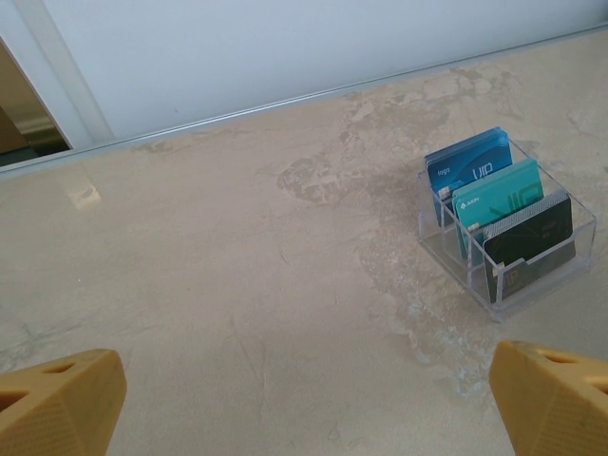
Prompt: If arms enter from the left and right edges of the photo and the nearer arm always does the grasp, should the right arm take the black VIP card at (541,225)?
Response: Yes

Prompt: When adding a border on one side to centre the black VIP card at (541,225), which side is left without a border, right or left?
Response: Left

